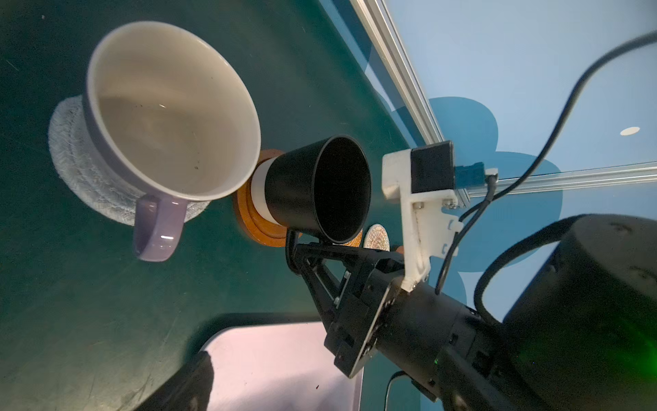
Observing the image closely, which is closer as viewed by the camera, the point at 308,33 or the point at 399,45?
the point at 308,33

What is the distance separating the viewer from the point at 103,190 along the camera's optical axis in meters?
0.16

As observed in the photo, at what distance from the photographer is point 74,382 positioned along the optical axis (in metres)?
0.15

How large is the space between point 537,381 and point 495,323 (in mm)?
33

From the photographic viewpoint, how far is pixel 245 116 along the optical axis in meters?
0.16

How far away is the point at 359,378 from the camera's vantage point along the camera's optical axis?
41.2 cm

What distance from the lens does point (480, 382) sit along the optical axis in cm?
7.4

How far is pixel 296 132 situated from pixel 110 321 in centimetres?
25.8

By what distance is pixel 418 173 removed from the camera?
0.489 ft

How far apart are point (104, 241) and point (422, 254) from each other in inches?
8.86

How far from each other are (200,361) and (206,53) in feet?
0.50

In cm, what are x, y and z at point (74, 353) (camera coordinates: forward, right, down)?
(15.5, -17.0, 7.9)

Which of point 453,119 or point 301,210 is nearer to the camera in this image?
point 301,210

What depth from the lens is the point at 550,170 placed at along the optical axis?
63.1 centimetres

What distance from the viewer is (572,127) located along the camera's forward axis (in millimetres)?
489

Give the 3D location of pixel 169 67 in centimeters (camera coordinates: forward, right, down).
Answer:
(14.5, -9.8, -9.4)

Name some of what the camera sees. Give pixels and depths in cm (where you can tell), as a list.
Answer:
- lilac mug (170, 110): 18.8 cm
- black mug (317, 188)
- brown coaster (249, 220): 24.3 cm
